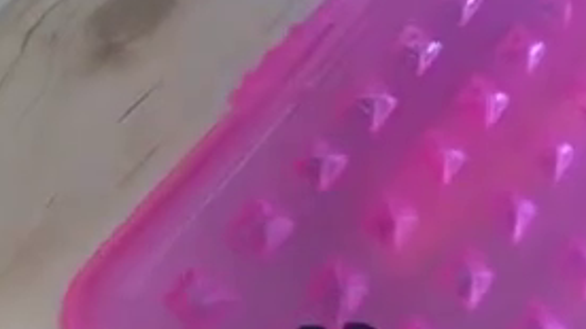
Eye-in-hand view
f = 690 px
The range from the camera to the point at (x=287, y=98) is 5 in.
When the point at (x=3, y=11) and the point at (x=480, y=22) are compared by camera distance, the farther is the point at (x=3, y=11).
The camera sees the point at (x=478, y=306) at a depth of 5 in.
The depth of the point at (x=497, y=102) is 6 in.
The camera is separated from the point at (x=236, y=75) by 8 in.
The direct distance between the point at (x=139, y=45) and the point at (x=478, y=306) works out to 5 in.
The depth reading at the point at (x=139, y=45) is 8 in.
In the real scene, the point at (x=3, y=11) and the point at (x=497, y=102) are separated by 6 in, point to point.
